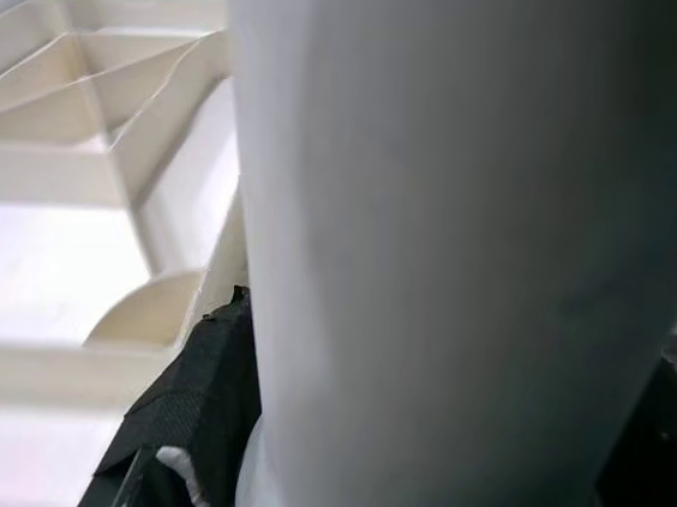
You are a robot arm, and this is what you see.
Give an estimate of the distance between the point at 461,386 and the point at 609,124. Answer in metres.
0.034
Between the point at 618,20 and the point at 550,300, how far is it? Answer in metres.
0.029
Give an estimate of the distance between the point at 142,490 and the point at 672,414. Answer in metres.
0.066
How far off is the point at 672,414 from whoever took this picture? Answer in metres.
0.061
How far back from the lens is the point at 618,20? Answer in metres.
0.046
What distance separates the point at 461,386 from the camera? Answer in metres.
0.059
